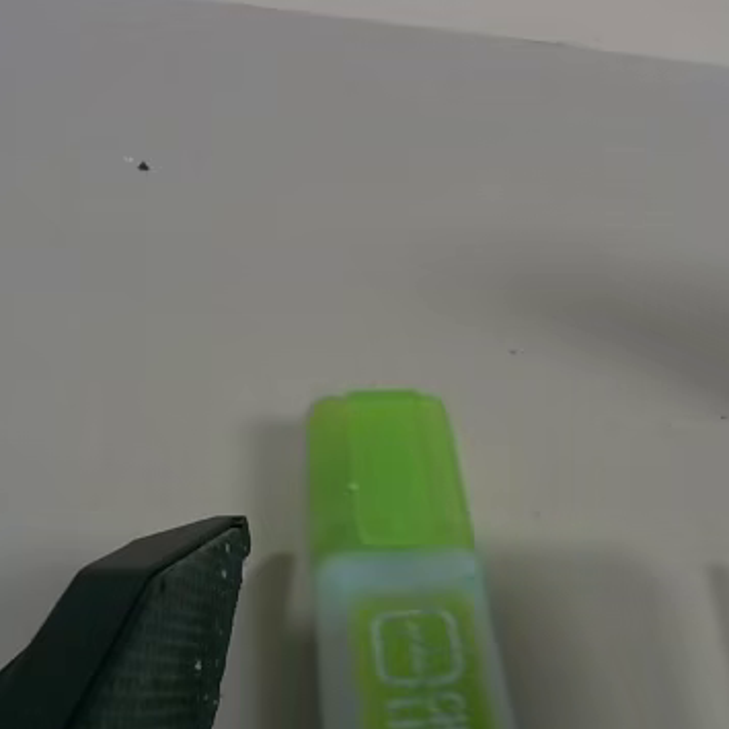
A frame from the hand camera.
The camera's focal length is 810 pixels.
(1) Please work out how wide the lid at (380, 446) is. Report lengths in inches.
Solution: Approx. 0.8 in.
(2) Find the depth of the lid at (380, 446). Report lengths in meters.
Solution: Approx. 0.112 m.
